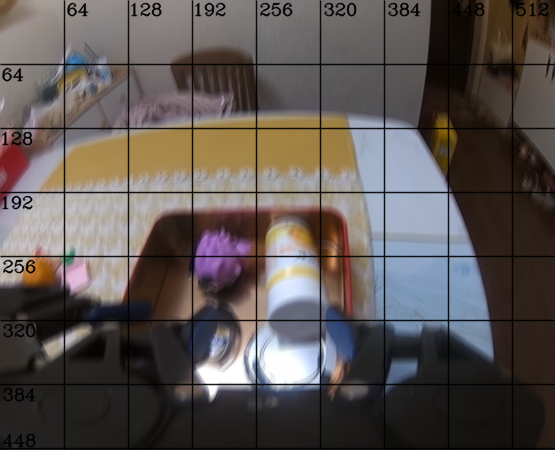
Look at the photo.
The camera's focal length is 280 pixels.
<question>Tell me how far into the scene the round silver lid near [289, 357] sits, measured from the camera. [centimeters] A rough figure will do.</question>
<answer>19 cm</answer>
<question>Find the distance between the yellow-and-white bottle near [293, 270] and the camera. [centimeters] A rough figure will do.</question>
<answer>20 cm</answer>
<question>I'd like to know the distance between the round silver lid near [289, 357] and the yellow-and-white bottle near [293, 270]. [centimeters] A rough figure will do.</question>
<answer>7 cm</answer>
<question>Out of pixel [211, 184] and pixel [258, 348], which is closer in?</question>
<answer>pixel [258, 348]</answer>
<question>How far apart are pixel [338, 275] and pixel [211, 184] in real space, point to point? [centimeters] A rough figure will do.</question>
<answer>22 cm</answer>
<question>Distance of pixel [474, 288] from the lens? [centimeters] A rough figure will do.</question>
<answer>24 cm</answer>
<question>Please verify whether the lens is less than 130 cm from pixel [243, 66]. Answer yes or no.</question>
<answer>yes</answer>
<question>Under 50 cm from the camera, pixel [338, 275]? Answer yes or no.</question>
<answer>yes</answer>
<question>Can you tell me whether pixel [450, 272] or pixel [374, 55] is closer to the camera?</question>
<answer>pixel [450, 272]</answer>
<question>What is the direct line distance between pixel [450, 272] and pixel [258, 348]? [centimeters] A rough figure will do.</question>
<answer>21 cm</answer>
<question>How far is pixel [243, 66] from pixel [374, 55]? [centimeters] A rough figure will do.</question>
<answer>53 cm</answer>
